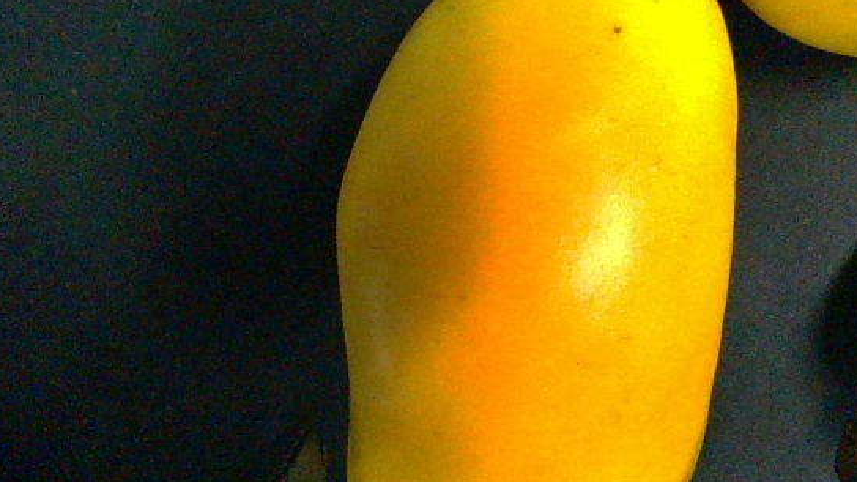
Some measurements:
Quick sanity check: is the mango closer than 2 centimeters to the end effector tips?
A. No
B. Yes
A
